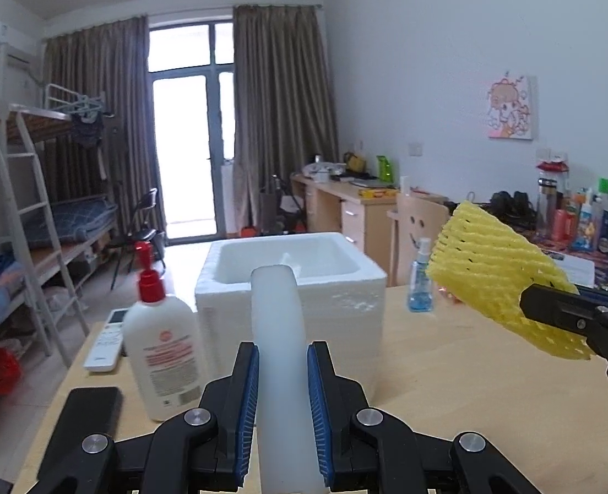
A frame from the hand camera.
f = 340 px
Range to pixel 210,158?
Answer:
Around 365.1 cm
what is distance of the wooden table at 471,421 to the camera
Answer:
Around 31.0 cm
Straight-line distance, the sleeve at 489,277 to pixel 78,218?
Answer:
Around 332.6 cm
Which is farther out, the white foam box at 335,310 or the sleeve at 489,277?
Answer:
The white foam box
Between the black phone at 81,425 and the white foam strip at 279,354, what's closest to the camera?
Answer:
The white foam strip
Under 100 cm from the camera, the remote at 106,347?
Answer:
Yes
